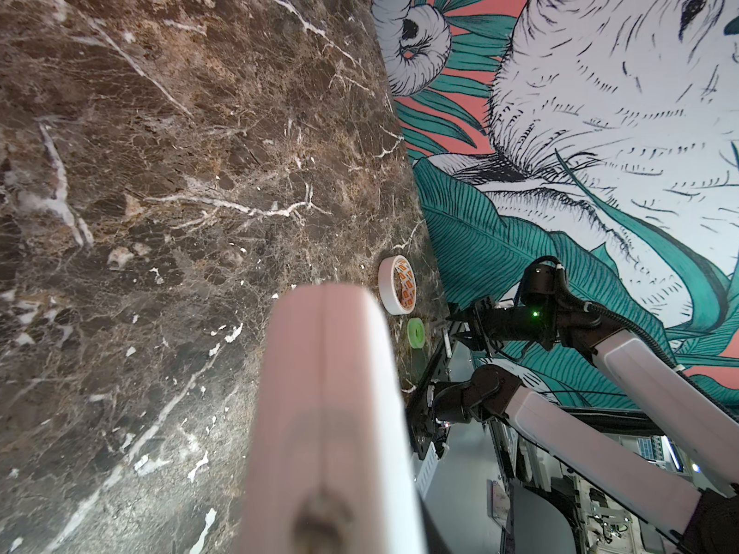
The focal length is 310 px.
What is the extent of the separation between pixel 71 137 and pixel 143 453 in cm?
19.7

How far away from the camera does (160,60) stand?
23.6 cm

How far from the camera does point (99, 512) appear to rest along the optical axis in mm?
172

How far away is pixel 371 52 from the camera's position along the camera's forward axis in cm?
61.0

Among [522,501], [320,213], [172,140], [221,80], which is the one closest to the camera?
[172,140]

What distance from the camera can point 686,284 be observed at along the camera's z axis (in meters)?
0.632

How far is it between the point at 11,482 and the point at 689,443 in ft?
1.970

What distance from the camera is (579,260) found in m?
0.691

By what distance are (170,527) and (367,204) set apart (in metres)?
0.424

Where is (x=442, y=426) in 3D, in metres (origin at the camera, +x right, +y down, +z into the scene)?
(0.132, 0.261, 0.606)

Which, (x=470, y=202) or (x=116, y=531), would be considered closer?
(x=116, y=531)

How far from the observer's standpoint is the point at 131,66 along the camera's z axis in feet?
0.710

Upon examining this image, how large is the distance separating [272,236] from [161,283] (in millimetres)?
120

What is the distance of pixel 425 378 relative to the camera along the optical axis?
1.919 feet

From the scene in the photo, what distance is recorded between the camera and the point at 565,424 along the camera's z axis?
45.3 cm

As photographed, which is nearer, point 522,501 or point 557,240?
point 557,240

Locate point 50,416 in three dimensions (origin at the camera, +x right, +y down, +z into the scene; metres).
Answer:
(-0.176, 0.072, 0.159)

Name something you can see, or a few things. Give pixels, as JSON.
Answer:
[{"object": "remote", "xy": [331, 412]}]
